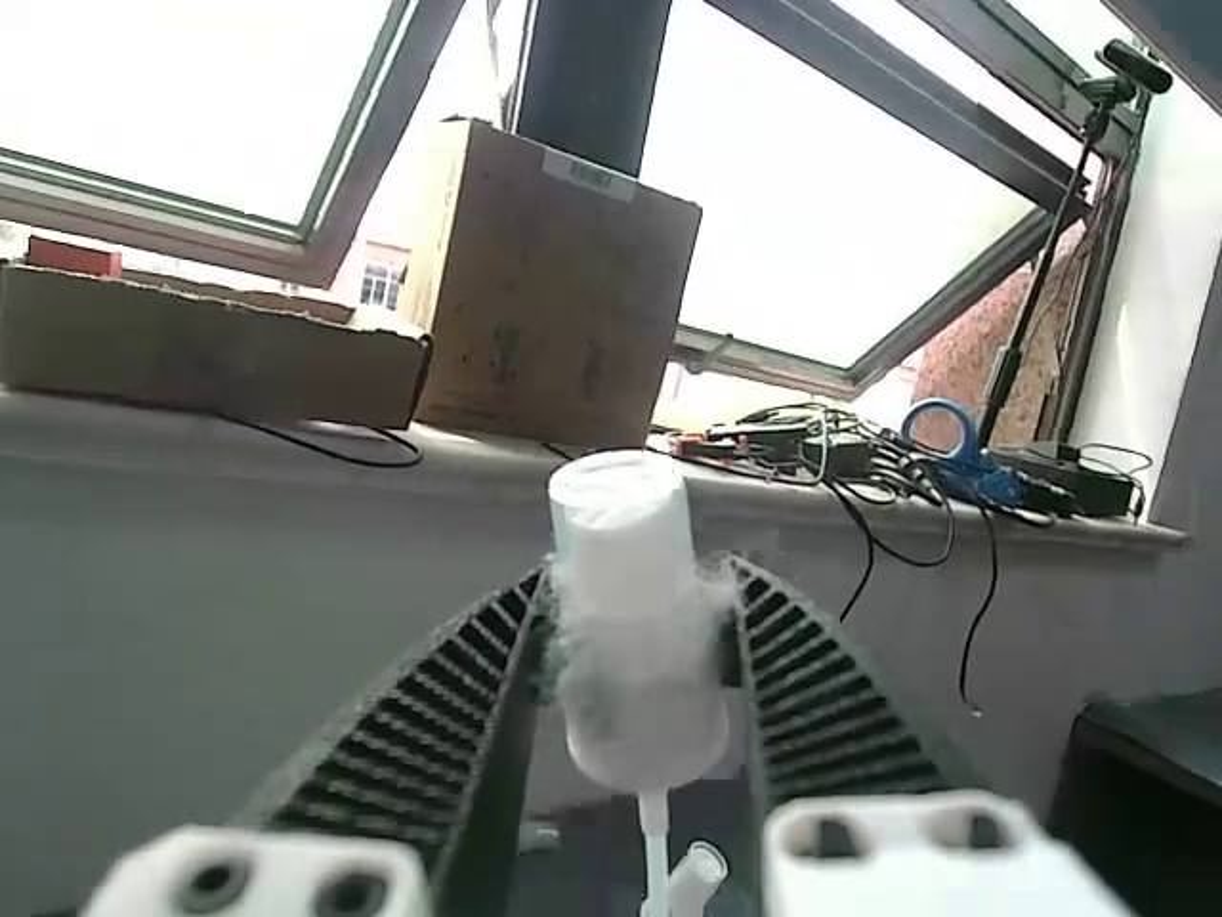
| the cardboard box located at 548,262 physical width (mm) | 187 |
